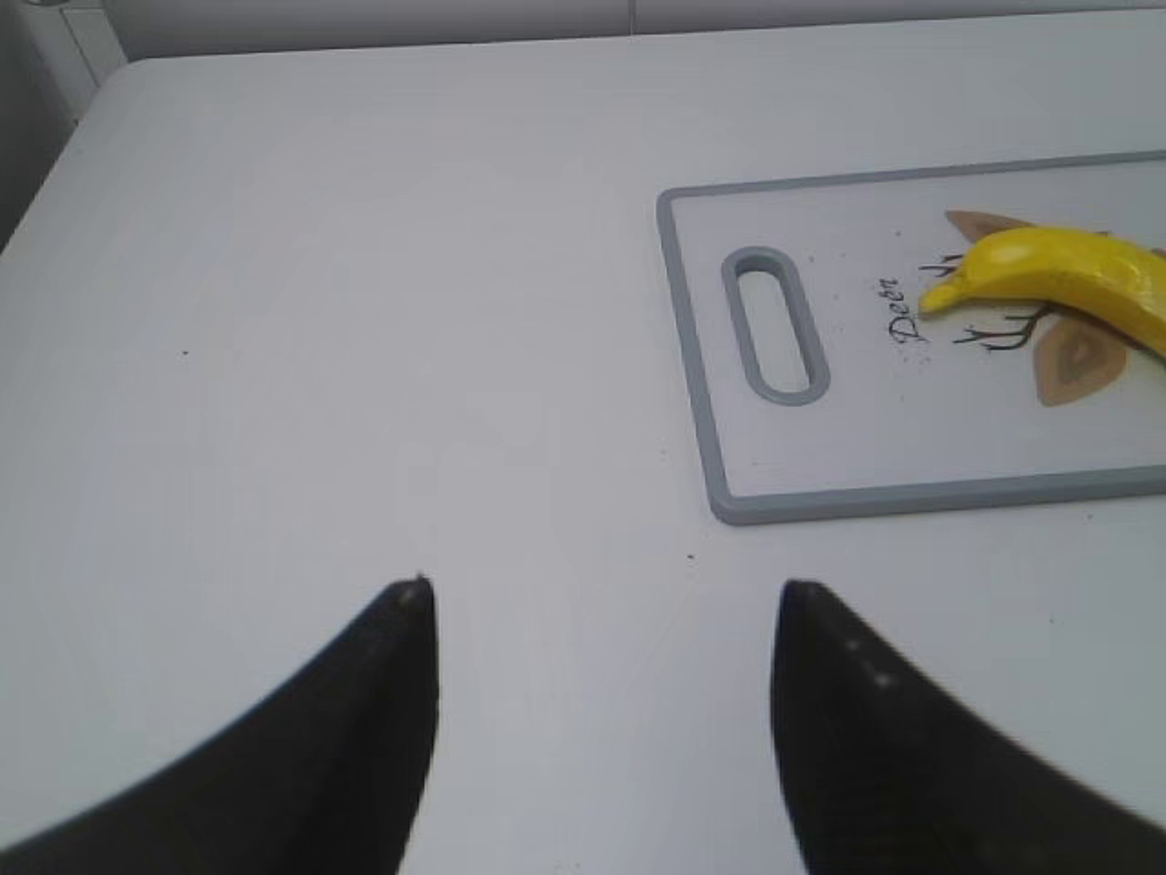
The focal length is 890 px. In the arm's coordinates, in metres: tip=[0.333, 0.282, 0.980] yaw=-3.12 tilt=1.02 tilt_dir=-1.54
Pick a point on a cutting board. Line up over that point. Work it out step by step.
Cutting board: at (844, 405)
Where the gripper would land: below the image
Offset right in the image: about 0.115 m
Offset up in the image: about 0.216 m
Image right, in the arm's axes = (cos(yaw), sin(yaw)) = (cos(-3.12), sin(-3.12)) = (-1.000, -0.022)
Image up, in the arm's axes = (-sin(yaw), cos(yaw)) = (0.022, -1.000)
Move = offset right * image right + offset up * image up = 0.115 * (-1.000, -0.022) + 0.216 * (0.022, -1.000) = (-0.110, -0.219) m
Target = tip + move = (0.333, 0.282) + (-0.110, -0.219) = (0.223, 0.063) m
Distance to move = sqrt((-0.110)^2 + (-0.219)^2) = 0.245 m
Already lined up (within 0.02 m)? 0.245 >= 0.02, so no
